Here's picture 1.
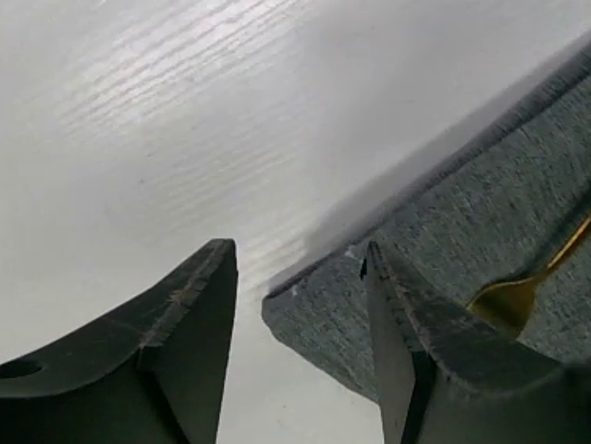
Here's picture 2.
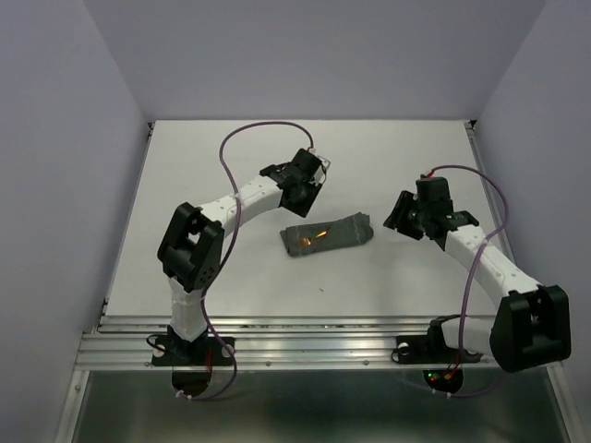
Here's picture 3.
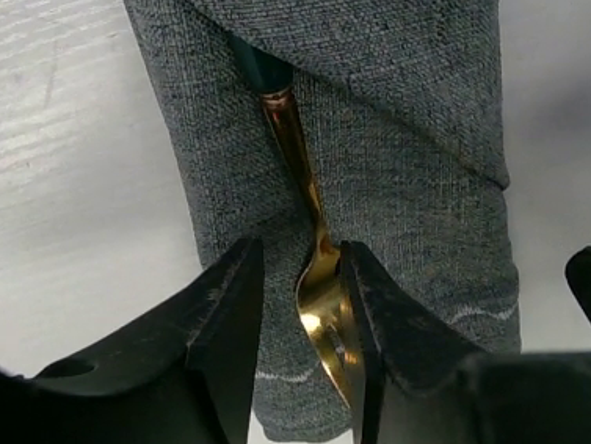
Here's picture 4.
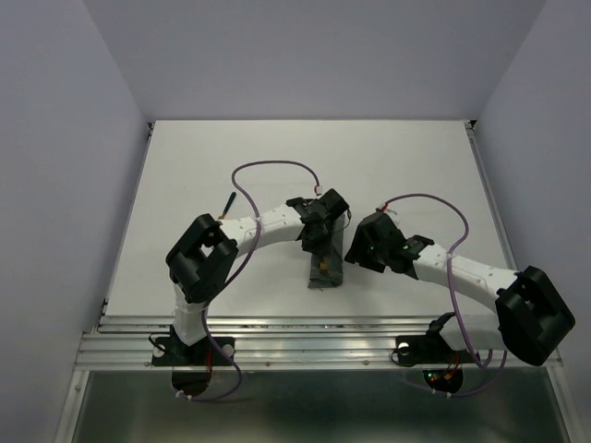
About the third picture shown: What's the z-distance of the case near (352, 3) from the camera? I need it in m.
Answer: 0.124 meters
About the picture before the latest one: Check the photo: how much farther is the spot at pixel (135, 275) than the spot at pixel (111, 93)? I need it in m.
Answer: 0.032 meters
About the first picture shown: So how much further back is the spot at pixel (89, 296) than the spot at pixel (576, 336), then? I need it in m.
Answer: 0.038 meters
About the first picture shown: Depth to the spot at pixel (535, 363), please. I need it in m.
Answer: 0.074 meters
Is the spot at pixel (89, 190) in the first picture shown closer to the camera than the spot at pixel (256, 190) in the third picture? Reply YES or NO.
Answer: NO
